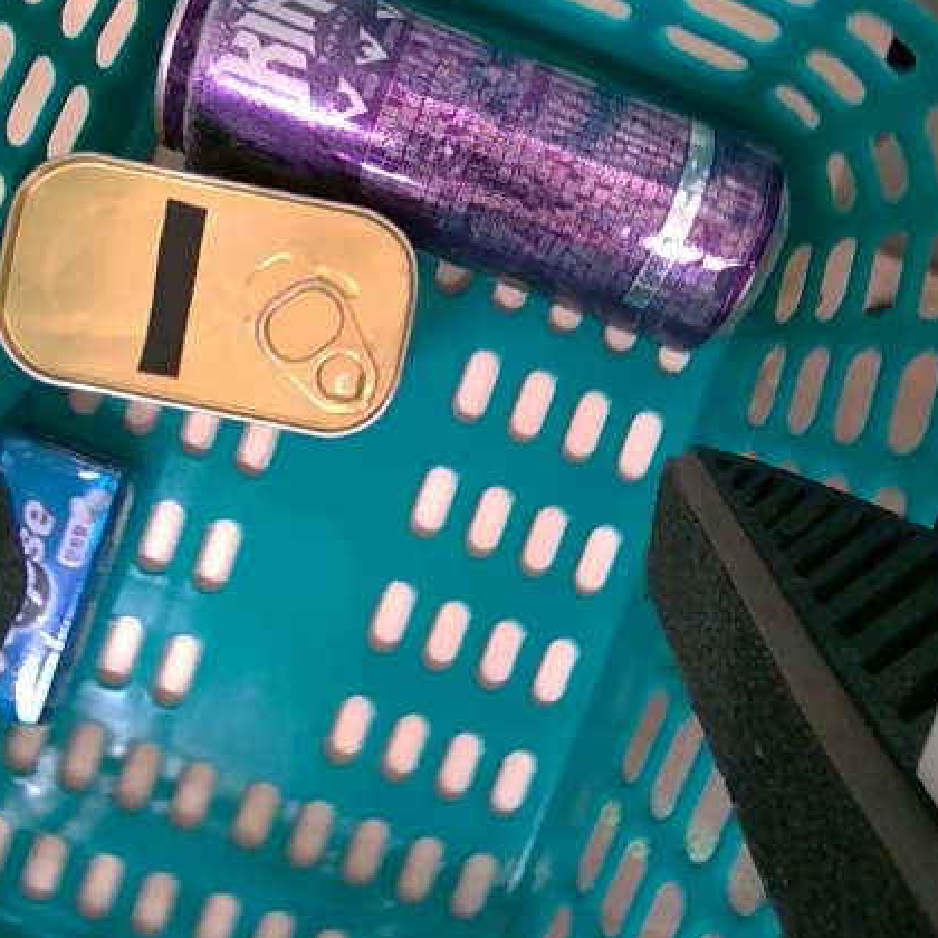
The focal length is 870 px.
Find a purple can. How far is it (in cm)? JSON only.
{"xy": [577, 195], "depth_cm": 20.7}
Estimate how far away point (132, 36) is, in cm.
23.6
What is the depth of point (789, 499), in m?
0.102
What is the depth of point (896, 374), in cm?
19.1
